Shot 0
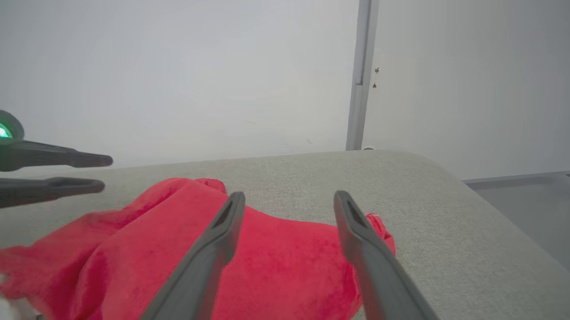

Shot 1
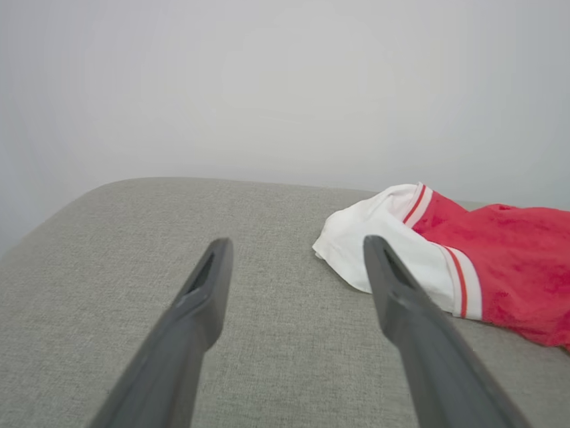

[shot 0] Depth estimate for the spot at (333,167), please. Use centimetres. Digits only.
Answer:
36.8
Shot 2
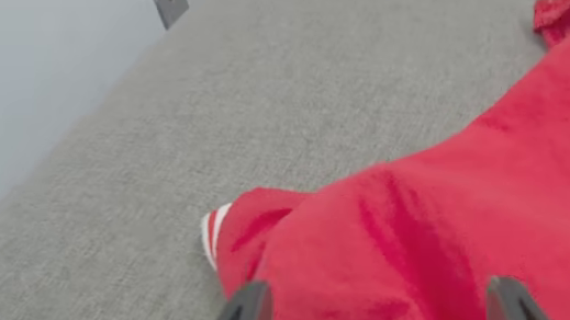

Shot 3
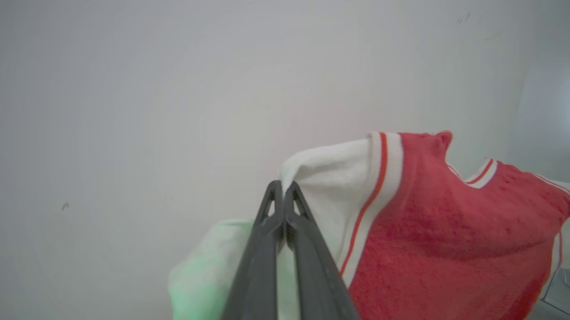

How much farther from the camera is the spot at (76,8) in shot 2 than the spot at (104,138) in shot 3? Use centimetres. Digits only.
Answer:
18.9
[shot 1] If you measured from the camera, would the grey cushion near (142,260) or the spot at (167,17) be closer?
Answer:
grey cushion near (142,260)
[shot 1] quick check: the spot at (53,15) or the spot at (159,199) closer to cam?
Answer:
spot at (159,199)
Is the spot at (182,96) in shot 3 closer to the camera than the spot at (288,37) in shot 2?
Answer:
yes
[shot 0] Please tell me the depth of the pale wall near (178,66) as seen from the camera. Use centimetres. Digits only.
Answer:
47.9
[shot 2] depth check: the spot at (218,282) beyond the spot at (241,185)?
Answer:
no
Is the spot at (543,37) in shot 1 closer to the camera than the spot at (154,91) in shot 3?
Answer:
no
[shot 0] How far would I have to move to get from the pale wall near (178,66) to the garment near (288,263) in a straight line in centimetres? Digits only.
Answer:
47.4
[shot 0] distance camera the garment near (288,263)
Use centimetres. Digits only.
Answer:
19.4
